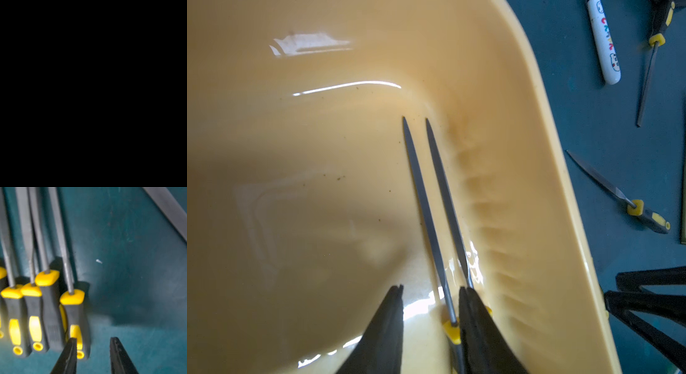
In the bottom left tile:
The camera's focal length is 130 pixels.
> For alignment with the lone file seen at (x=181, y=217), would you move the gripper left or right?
right
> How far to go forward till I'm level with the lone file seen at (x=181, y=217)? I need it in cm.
2.0
